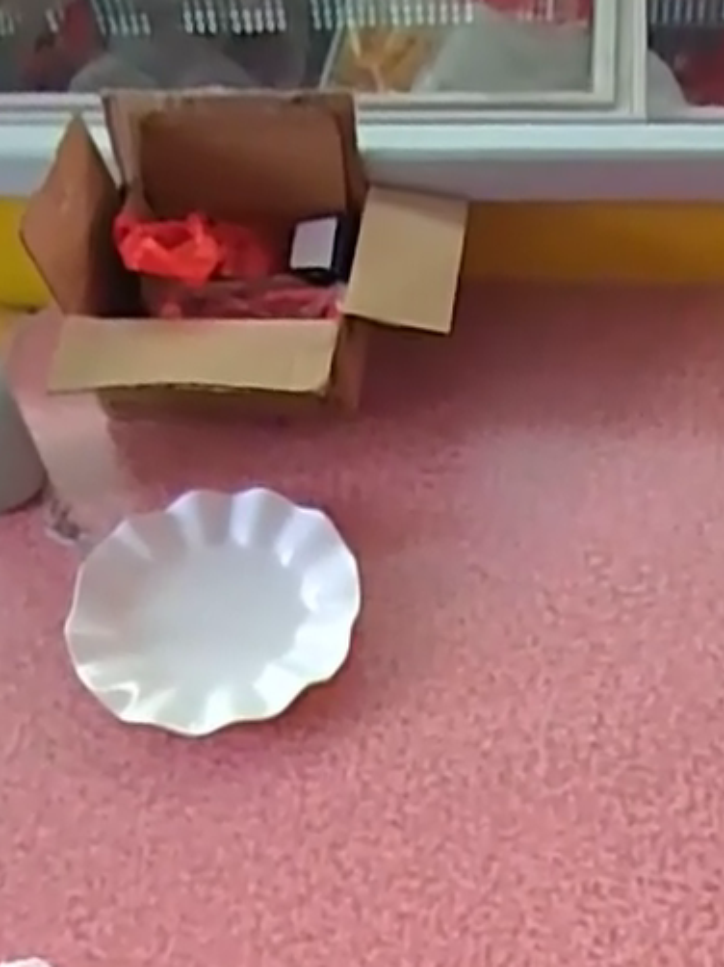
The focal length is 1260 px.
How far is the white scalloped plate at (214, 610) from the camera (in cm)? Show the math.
Edges: (68, 610), (359, 610)
True size ≈ 18.9 cm
Apparent size = 359 - 68 = 291 px
Distance = focal length × true size / apparent size = 1260 × 18.9 / 291 = 81.8 cm
